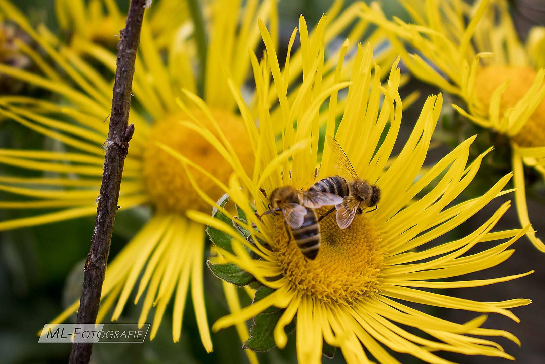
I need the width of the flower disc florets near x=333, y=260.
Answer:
approx. 1.8 cm
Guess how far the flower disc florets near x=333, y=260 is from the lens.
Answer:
approx. 13.0 cm
